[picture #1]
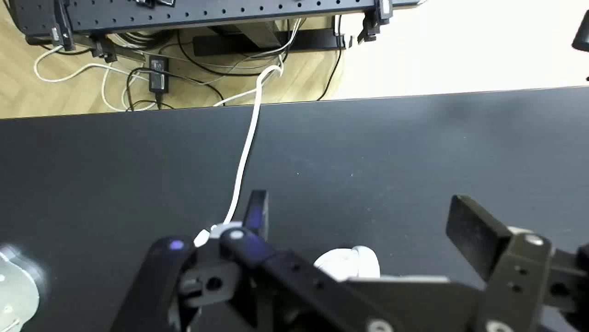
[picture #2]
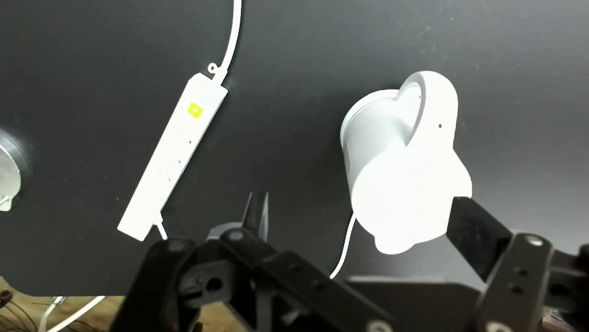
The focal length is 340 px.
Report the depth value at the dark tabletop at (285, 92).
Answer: 49.1cm
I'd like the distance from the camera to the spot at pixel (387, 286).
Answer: 9.5cm
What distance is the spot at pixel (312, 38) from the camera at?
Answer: 45.2cm
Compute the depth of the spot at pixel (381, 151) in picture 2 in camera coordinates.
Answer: 36.1cm
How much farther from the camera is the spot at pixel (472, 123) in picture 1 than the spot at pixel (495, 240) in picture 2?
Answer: 46.2cm
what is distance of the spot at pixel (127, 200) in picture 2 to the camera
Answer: 61.0cm
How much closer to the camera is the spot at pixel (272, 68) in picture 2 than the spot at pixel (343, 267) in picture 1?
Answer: 11.2cm
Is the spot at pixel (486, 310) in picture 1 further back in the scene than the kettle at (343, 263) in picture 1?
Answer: no
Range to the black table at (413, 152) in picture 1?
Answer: 60.1cm
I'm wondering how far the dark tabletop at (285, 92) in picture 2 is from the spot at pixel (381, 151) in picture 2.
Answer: 19.2cm
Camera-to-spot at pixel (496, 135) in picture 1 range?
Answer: 58.8cm
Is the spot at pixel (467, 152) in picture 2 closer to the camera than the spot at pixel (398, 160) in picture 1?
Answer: yes
